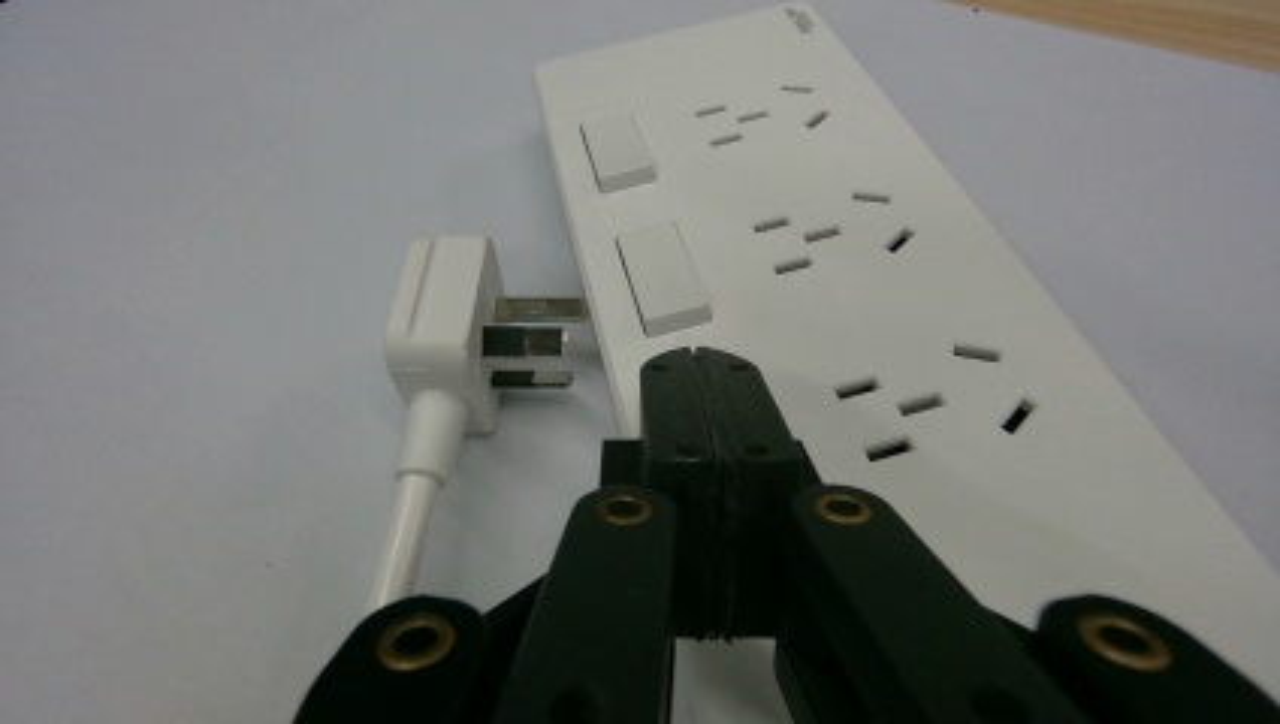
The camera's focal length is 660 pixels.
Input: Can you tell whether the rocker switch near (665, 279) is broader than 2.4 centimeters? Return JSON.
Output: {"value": false}
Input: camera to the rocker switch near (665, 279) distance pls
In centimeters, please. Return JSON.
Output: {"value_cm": 13.6}
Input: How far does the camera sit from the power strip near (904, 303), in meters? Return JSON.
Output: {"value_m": 0.128}
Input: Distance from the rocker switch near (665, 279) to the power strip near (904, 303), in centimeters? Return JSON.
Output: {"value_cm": 4.7}
